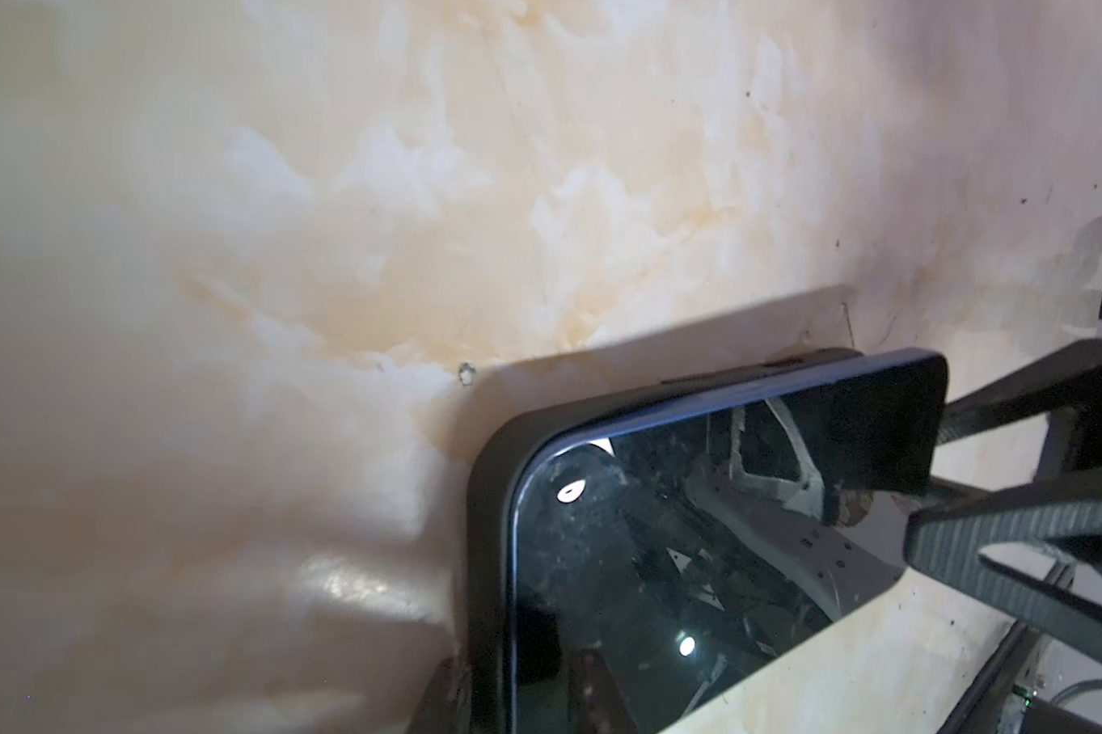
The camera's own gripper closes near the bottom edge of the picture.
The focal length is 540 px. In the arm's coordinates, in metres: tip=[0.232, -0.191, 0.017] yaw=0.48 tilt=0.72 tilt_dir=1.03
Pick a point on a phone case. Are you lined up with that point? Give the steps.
Phone case: at (485, 574)
Where the gripper would land if lowered straight down: (513, 695)
Offset right in the image ≈ -0.005 m
Offset up in the image ≈ 0.022 m
Image right, in the arm's axes = (cos(yaw), sin(yaw)) = (cos(0.48), sin(0.48)) = (0.887, 0.462)
Image up, in the arm's axes = (-sin(yaw), cos(yaw)) = (-0.462, 0.887)
Move = offset right × image right + offset up × image up = -0.005 × (0.887, 0.462) + 0.022 × (-0.462, 0.887) = (-0.015, 0.017) m
Goal = tip + move = (0.232, -0.191) + (-0.015, 0.017) = (0.217, -0.174) m
Length of the move = √((-0.015)² + 0.017²) = 0.023 m
Lined up (within 0.02 m)? 0.023 ≥ 0.02, so no
